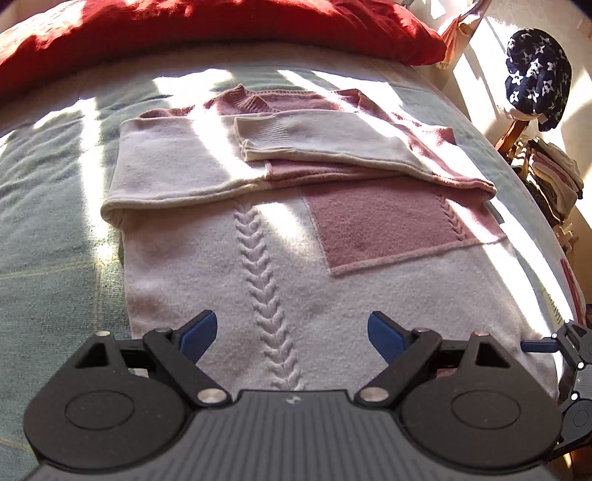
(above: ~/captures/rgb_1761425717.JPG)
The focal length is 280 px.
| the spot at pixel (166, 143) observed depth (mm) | 246 |
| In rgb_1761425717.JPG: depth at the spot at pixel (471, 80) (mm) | 1224 |
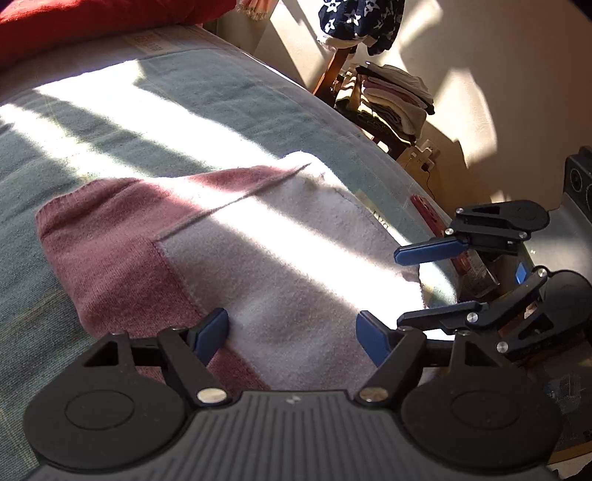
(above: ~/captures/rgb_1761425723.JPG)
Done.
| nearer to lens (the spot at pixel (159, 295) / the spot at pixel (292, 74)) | spot at pixel (159, 295) |
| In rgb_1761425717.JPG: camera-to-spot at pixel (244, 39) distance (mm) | 455 |
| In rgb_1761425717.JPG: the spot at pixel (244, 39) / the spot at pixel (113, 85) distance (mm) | 293 |
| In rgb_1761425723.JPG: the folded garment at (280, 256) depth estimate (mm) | 197 |
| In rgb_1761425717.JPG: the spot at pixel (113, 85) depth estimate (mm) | 323 |
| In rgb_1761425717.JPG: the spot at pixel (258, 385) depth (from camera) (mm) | 162 |
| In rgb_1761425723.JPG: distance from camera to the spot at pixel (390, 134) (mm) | 846 |
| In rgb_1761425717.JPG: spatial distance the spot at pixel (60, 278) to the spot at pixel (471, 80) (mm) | 2013 |
